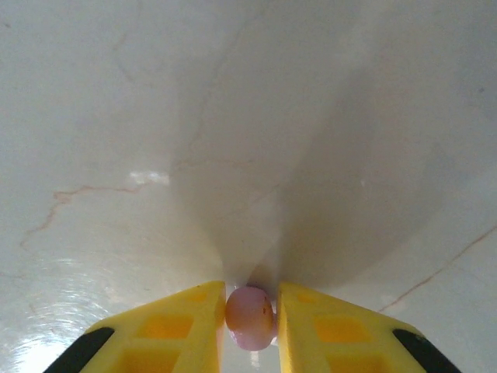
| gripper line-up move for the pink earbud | 0.1 cm left, then 0.2 cm down |
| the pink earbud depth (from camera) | 8.9 cm |
